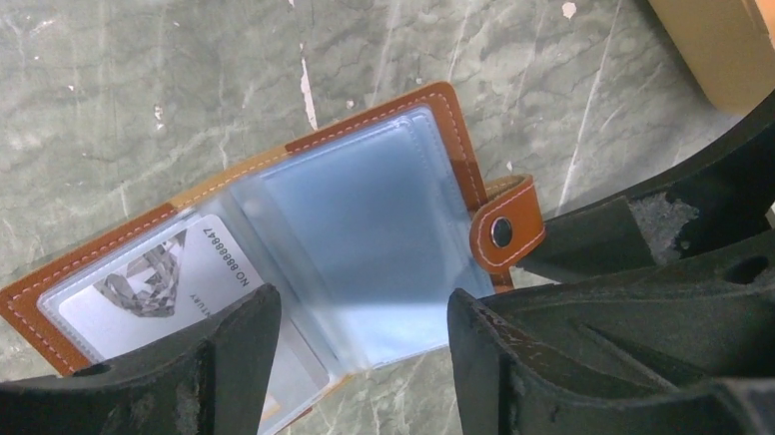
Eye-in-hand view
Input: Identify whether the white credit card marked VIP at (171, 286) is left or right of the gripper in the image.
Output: Left.
